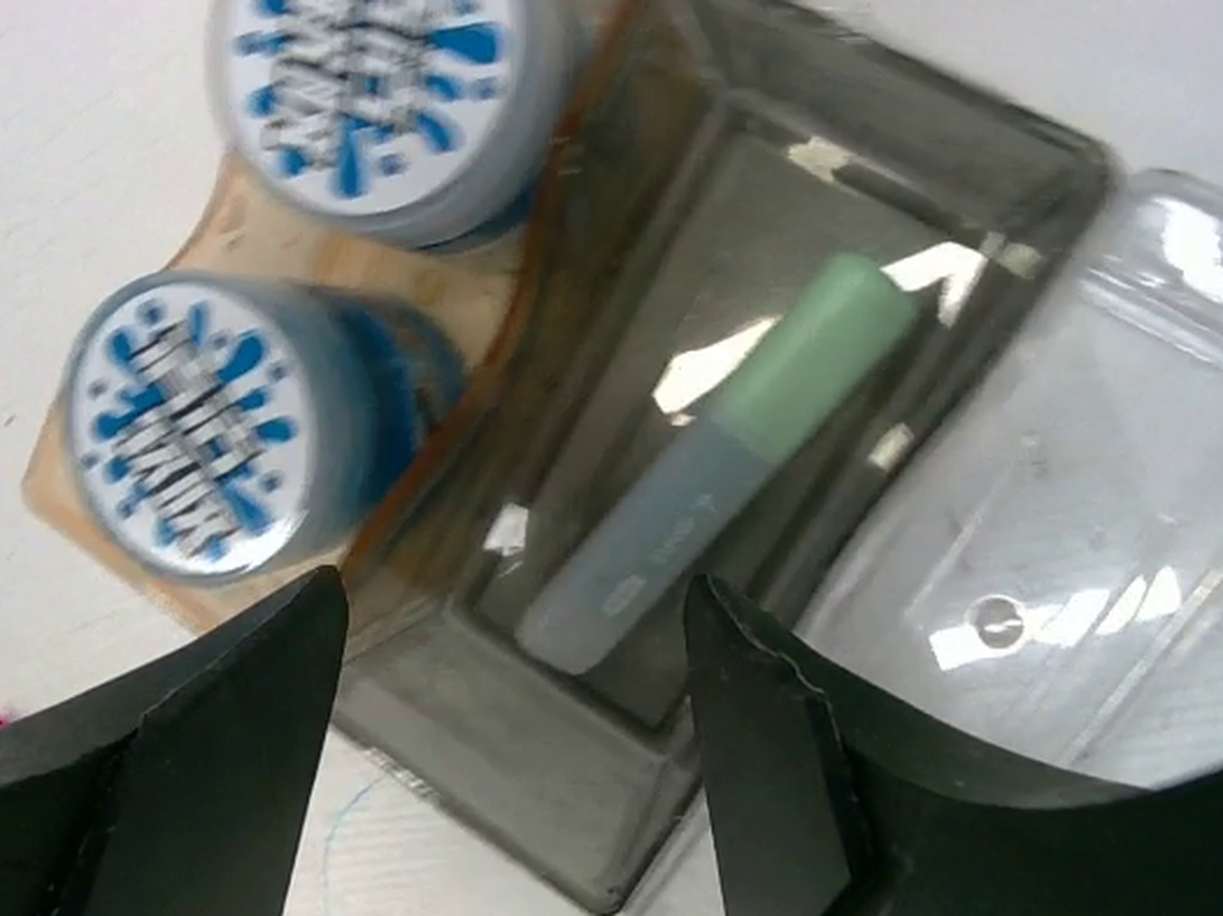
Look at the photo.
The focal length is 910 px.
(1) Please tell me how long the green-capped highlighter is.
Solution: ~11.5 cm
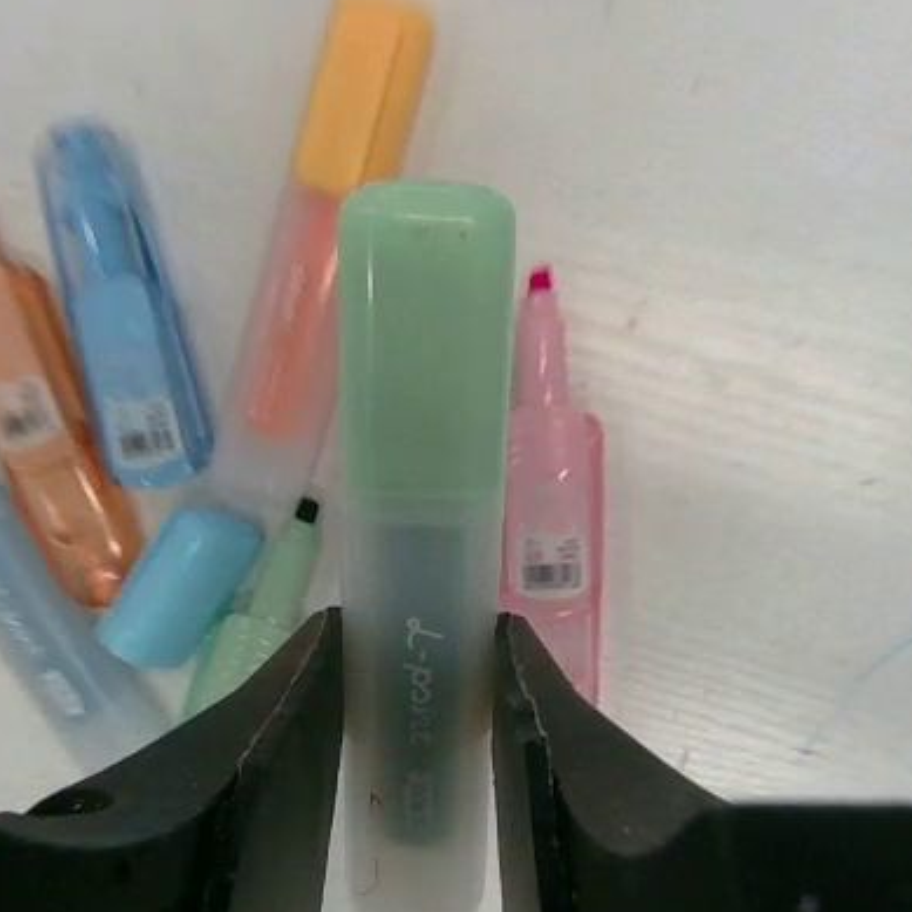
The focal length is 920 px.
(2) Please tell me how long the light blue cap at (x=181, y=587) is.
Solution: ~4.2 cm
